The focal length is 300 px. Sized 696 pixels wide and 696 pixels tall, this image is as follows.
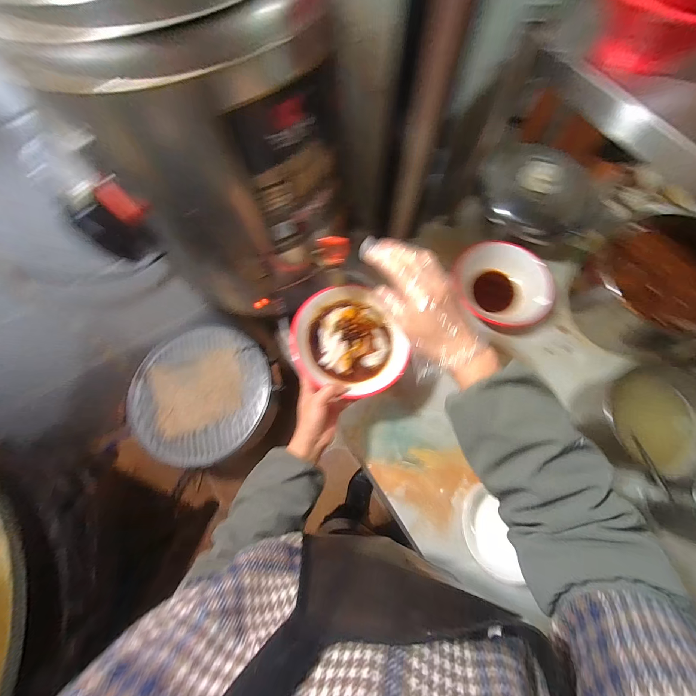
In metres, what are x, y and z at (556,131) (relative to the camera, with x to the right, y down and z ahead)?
(0.499, -0.517, 0.718)

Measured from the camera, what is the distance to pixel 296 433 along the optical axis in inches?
18.22

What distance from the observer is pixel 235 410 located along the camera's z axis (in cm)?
98.6

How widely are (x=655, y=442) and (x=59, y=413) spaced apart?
159.5cm

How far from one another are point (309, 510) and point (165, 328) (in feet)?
3.273

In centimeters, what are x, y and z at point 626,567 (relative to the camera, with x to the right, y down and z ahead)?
(23.8, 18.7, 25.7)

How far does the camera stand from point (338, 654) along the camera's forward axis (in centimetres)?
21.4

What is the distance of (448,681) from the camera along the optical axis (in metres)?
0.204

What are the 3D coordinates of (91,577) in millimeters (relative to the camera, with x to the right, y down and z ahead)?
(-608, 545, 713)

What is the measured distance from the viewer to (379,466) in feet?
1.997

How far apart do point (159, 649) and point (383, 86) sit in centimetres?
64.0

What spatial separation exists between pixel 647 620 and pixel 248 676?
0.274m

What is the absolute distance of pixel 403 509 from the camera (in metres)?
0.591

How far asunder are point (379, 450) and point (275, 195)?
0.492 metres

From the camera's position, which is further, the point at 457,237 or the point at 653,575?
the point at 457,237

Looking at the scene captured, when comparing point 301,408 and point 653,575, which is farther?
point 301,408

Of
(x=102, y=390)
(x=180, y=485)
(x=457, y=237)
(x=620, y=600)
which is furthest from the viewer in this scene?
(x=180, y=485)

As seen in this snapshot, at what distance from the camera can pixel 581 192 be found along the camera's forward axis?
0.632 meters

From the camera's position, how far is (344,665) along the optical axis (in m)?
0.206

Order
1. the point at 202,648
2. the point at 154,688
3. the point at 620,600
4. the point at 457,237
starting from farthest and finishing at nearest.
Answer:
the point at 457,237 > the point at 620,600 > the point at 202,648 > the point at 154,688

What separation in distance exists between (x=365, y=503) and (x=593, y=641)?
3.825ft

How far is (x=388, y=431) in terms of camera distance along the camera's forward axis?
62.0cm

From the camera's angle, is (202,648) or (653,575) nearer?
(202,648)
